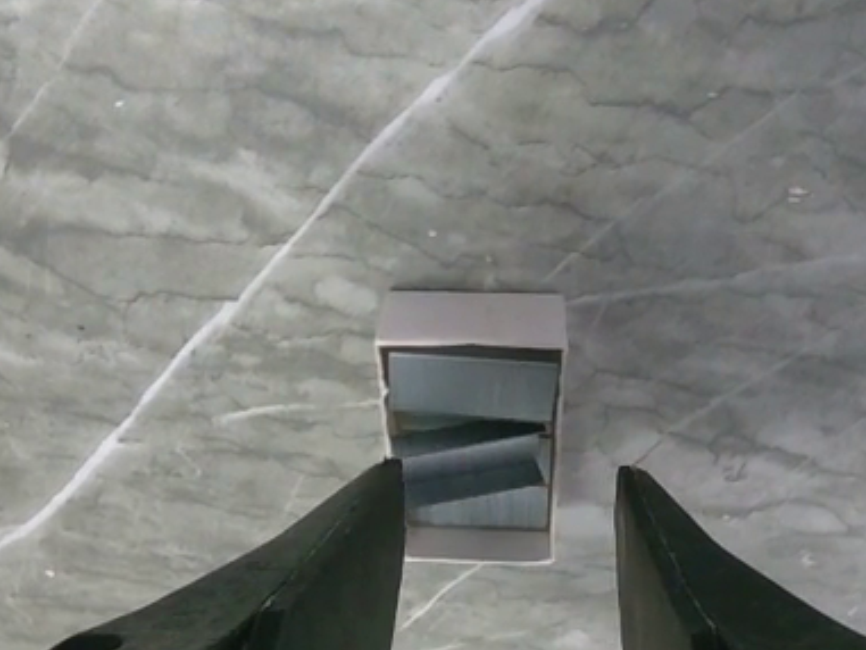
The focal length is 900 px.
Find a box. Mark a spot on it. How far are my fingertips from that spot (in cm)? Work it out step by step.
Where the fingertips would meet: pixel (505, 485), depth: about 14.9 cm
Box: pixel (471, 362), depth: about 14.0 cm
Forward = object depth - fingertip depth = 14.0 - 14.9 = -0.9 cm
Right of the fingertips: about -0.5 cm
Down from the fingertips: about -2.0 cm
Total distance = sqrt(forward^2 + right^2 + down^2) = sqrt((-0.9)^2 + (-0.5)^2 + (-2.0)^2) = 2.2 cm
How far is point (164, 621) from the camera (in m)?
0.083
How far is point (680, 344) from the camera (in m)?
0.154
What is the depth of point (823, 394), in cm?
16.2
